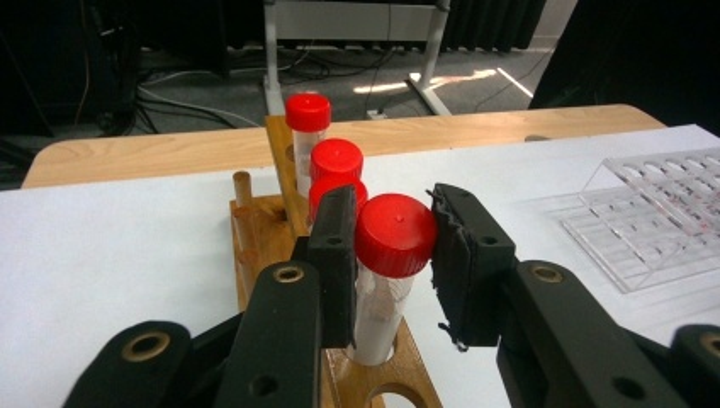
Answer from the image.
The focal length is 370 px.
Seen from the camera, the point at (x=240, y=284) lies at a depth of 23.3 centimeters.
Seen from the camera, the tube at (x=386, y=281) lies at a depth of 9.1 centimeters.
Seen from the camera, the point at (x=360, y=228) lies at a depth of 8.7 centimeters.
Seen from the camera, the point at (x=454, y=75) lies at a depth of 204.0 centimeters.
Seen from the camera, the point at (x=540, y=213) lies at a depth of 34.0 centimeters.
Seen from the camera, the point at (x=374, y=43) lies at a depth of 211.8 centimeters.
